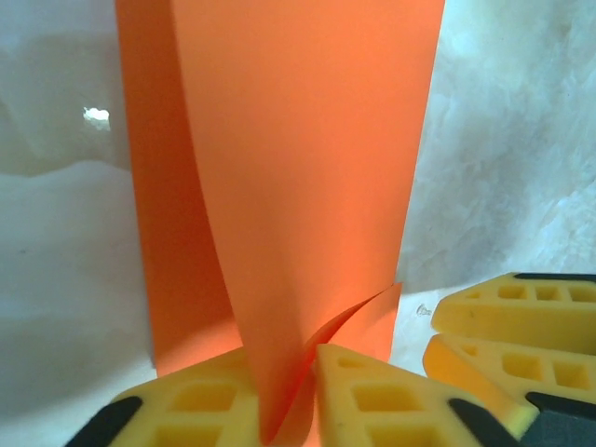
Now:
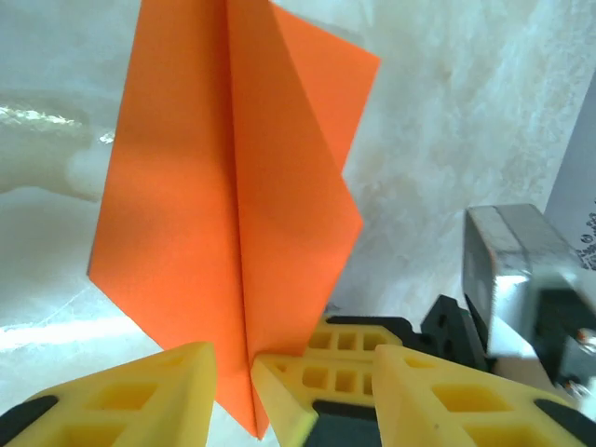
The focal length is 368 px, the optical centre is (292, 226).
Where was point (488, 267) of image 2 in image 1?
moved
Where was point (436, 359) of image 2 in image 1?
on the gripper
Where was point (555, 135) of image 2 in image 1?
out of view
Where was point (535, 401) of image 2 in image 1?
on the gripper
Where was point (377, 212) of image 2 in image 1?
[478, 199]
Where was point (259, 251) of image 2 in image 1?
moved
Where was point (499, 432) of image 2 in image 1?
on the gripper
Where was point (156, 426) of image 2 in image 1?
on the gripper
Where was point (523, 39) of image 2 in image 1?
out of view
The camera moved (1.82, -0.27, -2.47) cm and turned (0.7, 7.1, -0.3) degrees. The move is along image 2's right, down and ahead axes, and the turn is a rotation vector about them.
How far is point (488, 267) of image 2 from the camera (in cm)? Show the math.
In image 1: it moved, so can't triangulate
Depth by eye ≈ 10.1 cm
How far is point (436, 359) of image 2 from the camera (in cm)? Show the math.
In image 1: it moves with the camera, so can't triangulate
Depth by eye ≈ 7.9 cm
